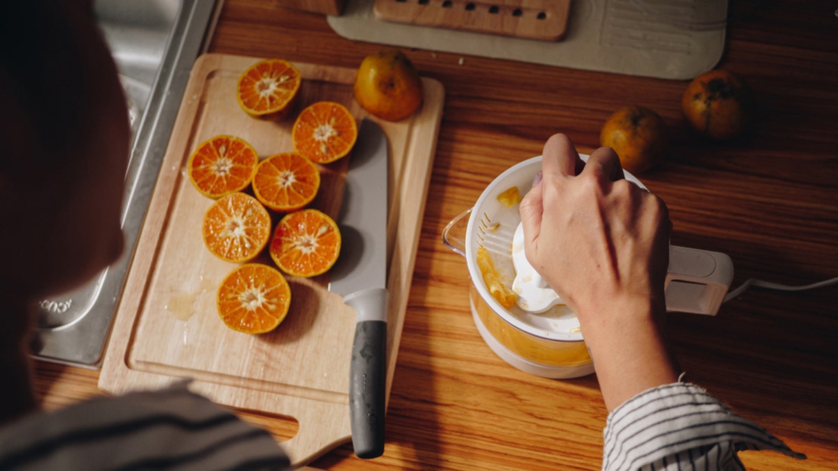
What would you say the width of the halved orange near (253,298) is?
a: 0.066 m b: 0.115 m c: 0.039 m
a
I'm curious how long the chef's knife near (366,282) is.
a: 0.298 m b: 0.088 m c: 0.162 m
a
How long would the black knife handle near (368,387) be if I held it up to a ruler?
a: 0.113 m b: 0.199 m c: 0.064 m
a
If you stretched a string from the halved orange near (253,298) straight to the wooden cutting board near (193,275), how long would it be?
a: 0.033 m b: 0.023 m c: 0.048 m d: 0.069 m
d
